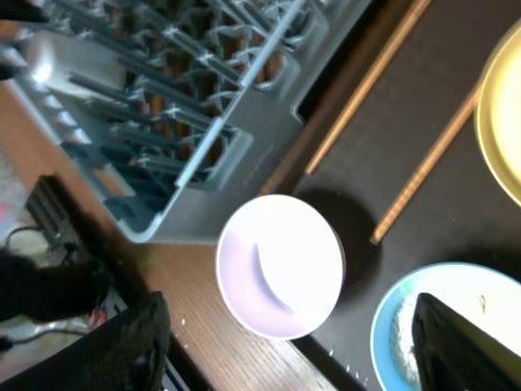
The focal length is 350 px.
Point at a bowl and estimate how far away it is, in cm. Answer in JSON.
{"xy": [279, 260], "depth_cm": 33.7}
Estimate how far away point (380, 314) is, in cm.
26.7
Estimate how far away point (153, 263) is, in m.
0.421
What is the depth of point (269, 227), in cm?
33.6
